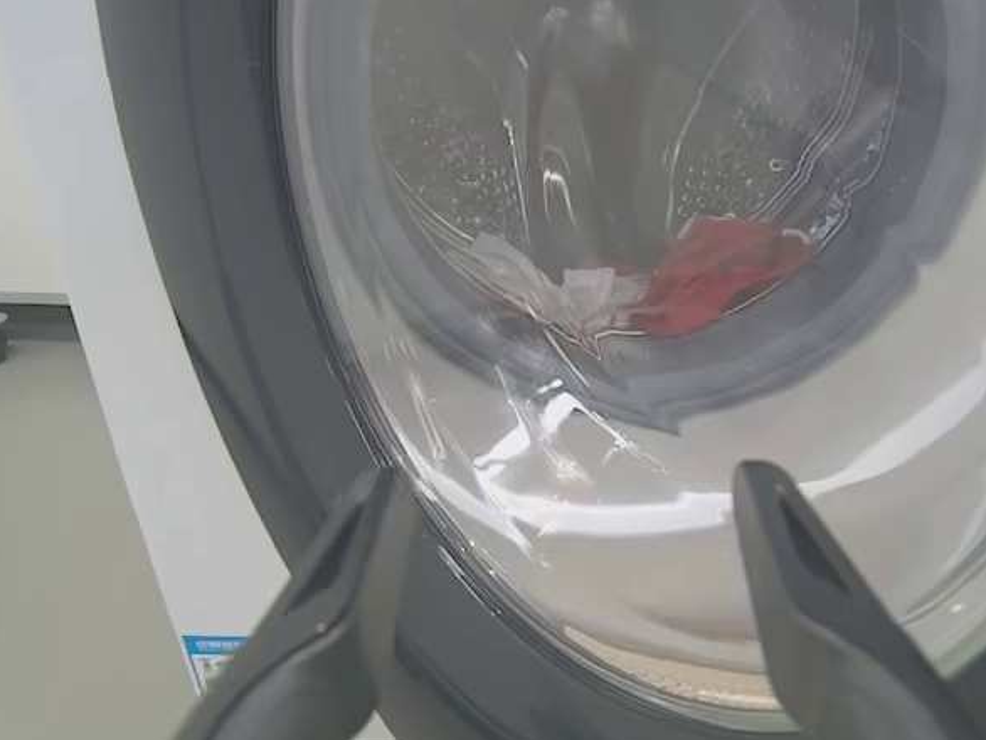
Report the longest visible dimension of the clothes at pixel (719,269). Answer in meters. approx. 0.09 m
Camera-to-clothes at pixel (719,269) range? Answer in meters. approx. 0.44 m
